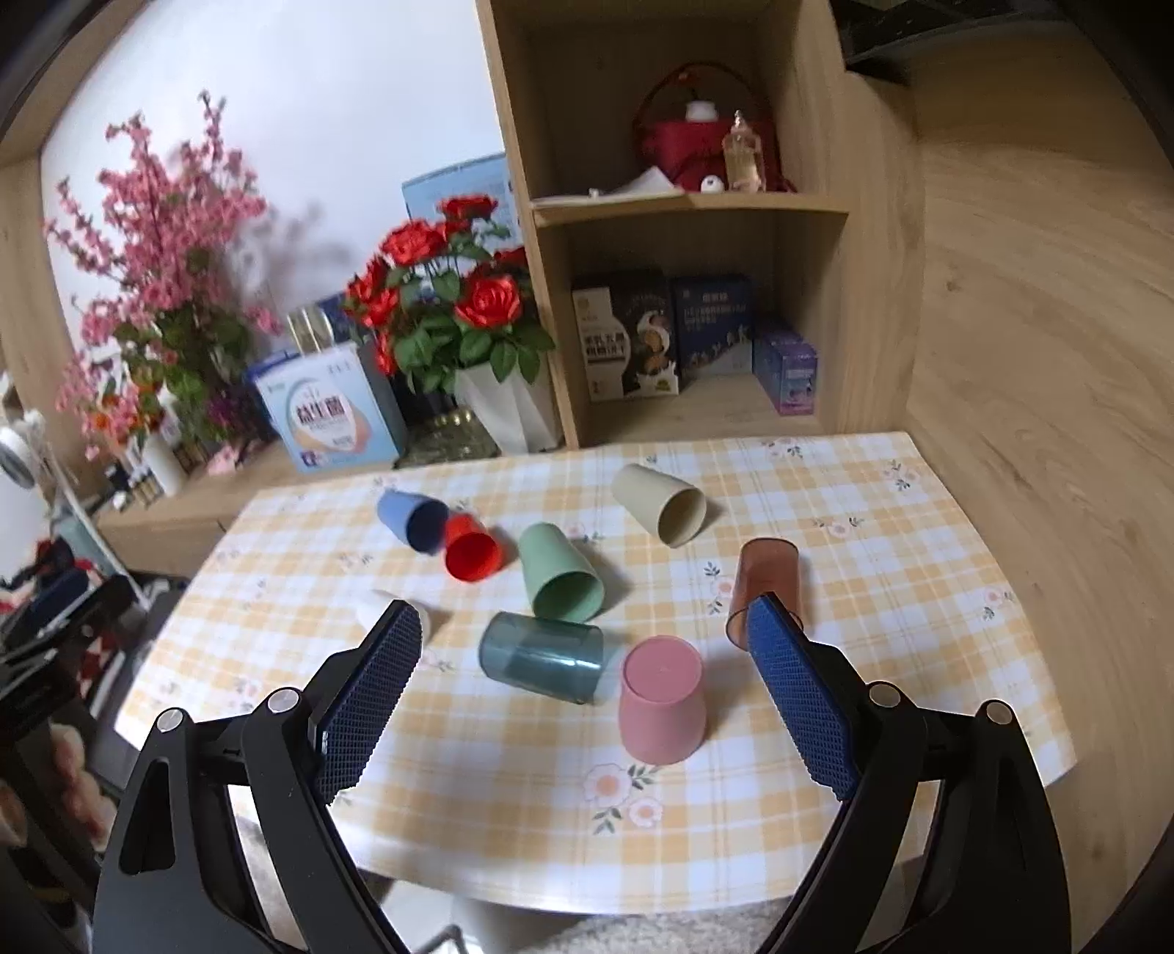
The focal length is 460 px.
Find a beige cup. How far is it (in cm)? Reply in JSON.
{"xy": [661, 503], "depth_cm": 46.5}
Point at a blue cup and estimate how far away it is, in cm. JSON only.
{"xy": [413, 518], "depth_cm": 53.9}
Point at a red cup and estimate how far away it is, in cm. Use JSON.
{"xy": [474, 550], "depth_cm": 51.3}
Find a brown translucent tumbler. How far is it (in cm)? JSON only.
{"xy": [767, 580], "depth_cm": 36.0}
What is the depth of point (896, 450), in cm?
56.3
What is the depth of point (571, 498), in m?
0.603
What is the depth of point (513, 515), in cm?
59.4
